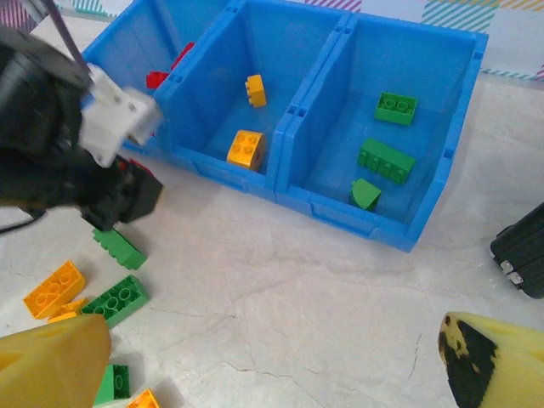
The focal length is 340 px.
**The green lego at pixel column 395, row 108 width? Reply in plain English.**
Approximately 4.8 centimeters.

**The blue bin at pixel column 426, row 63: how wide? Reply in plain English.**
That'd be about 15.1 centimeters.

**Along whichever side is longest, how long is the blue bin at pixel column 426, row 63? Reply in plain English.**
24.8 centimeters, roughly.

